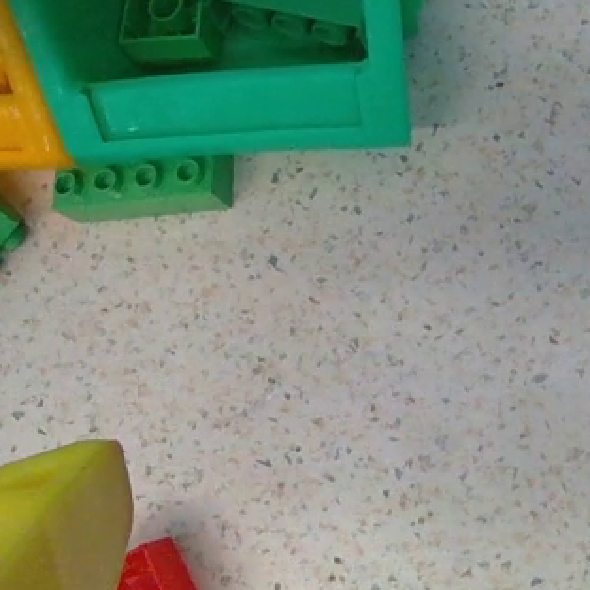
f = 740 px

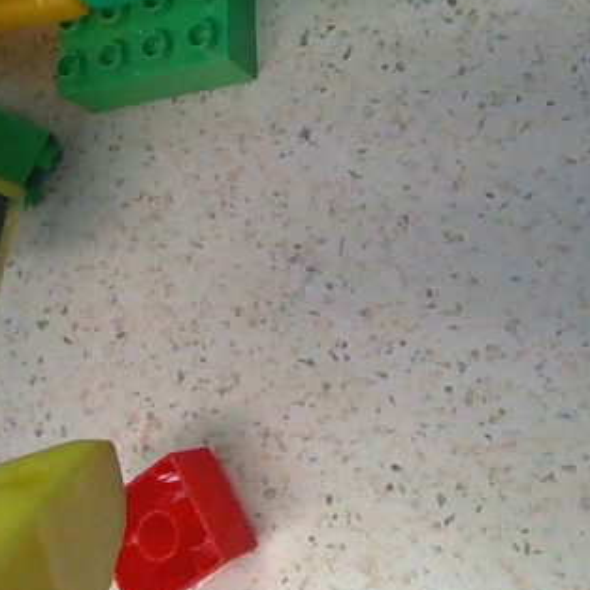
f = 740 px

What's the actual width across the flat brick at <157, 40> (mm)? Roughly 31mm
